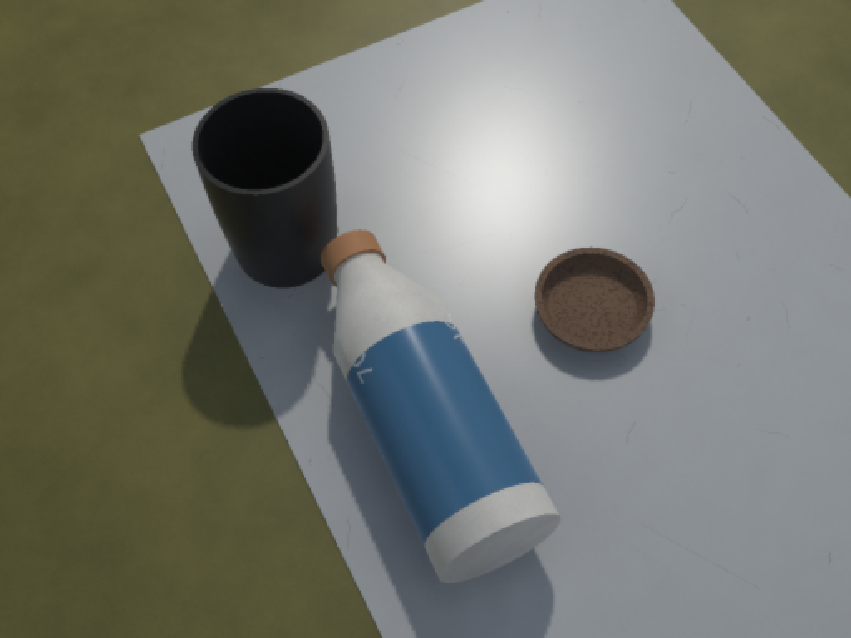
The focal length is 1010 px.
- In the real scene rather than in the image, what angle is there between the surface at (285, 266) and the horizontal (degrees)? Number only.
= 86
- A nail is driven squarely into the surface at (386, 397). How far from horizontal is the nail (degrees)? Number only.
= 49
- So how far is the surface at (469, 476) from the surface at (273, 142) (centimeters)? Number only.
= 20.7
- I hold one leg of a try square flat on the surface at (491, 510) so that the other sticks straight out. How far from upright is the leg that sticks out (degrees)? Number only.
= 3
